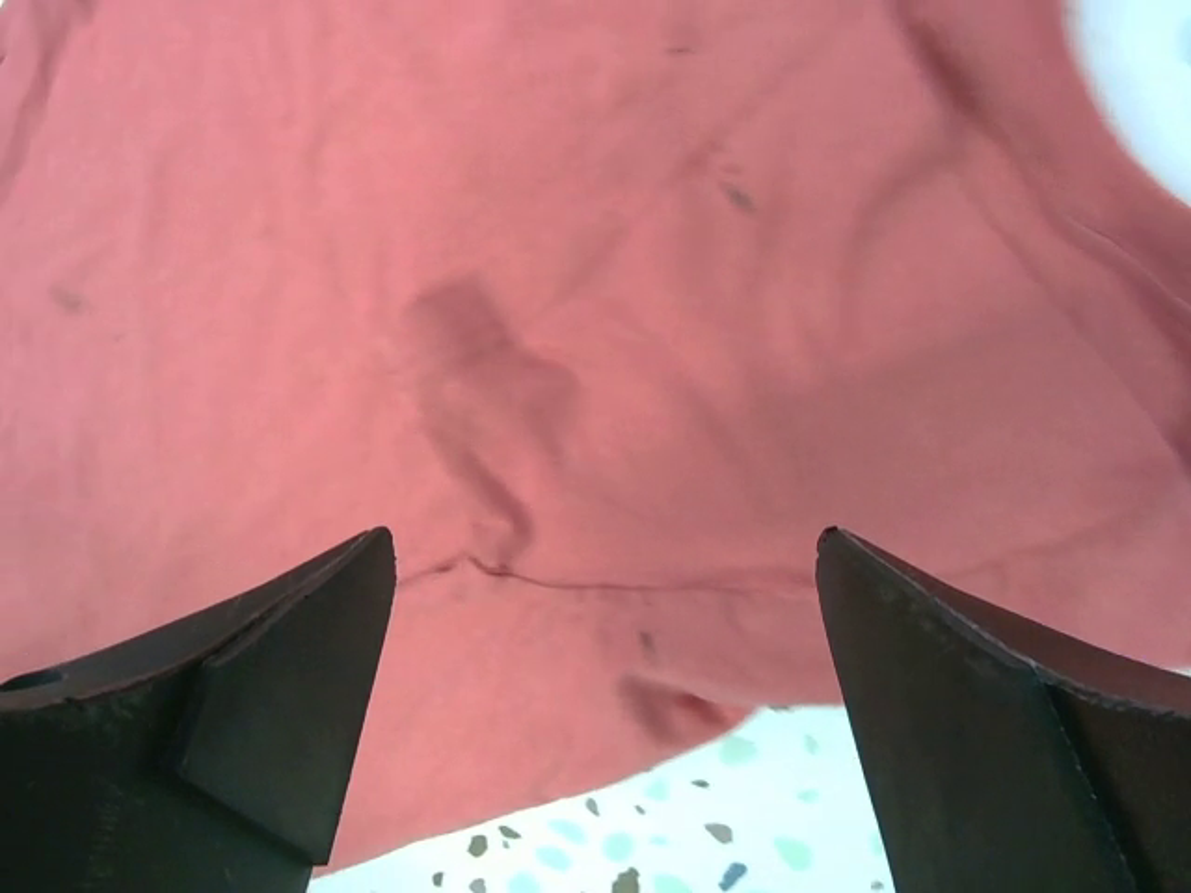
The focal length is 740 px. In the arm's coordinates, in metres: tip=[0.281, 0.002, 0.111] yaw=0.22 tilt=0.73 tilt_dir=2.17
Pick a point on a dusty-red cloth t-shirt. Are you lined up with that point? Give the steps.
Dusty-red cloth t-shirt: pixel (615, 296)
Spot straight below the gripper: (703, 452)
Error right in the image ~ -0.030 m
Error up in the image ~ 0.051 m
Image right, in the arm's axes = (cos(yaw), sin(yaw)) = (cos(0.22), sin(0.22)) = (0.976, 0.218)
Image up, in the arm's axes = (-sin(yaw), cos(yaw)) = (-0.218, 0.976)
Move = error right * image right + error up * image up = -0.030 * (0.976, 0.218) + 0.051 * (-0.218, 0.976) = (-0.040, 0.043) m
Target = tip + move = (0.281, 0.002) + (-0.040, 0.043) = (0.241, 0.045) m
Distance to move = sqrt((-0.040)**2 + 0.043**2) = 0.059 m
Lined up (within 0.02 m)? 0.059 >= 0.02, so no
